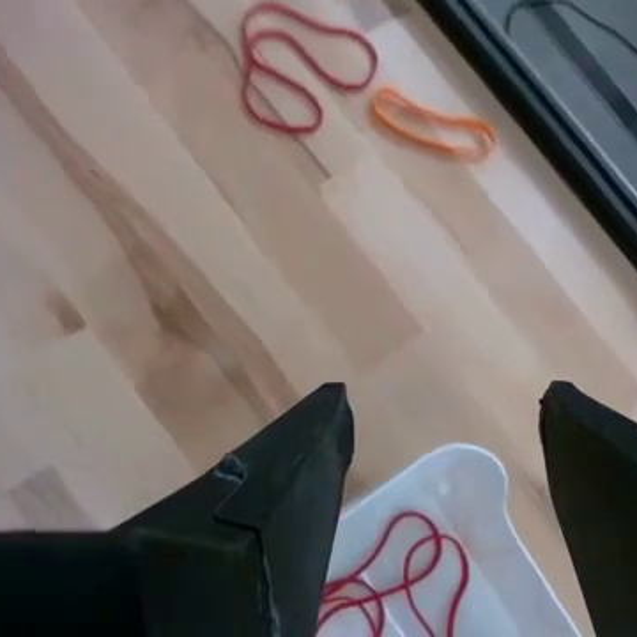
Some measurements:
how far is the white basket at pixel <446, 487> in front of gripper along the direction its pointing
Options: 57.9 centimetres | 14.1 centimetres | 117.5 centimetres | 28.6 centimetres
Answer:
14.1 centimetres
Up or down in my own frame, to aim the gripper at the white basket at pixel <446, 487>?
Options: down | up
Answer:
down
